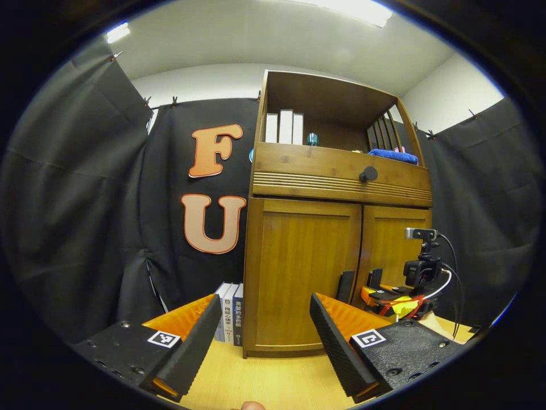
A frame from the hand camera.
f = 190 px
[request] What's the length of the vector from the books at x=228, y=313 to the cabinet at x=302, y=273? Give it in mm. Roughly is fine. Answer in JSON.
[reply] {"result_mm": 314}
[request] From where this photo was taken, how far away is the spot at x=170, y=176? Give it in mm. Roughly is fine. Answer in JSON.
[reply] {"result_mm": 837}
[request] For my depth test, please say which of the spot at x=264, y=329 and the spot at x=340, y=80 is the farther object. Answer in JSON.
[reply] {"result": "spot at x=340, y=80"}
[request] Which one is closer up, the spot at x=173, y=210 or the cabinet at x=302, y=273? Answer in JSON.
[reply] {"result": "cabinet at x=302, y=273"}
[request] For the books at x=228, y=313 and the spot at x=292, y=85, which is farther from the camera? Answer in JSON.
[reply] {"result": "spot at x=292, y=85"}
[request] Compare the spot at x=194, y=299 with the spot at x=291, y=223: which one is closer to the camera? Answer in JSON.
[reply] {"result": "spot at x=291, y=223"}
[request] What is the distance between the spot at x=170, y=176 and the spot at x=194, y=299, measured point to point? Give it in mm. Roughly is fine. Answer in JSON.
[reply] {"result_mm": 775}
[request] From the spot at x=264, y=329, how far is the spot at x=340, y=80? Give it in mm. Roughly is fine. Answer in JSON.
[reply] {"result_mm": 1056}
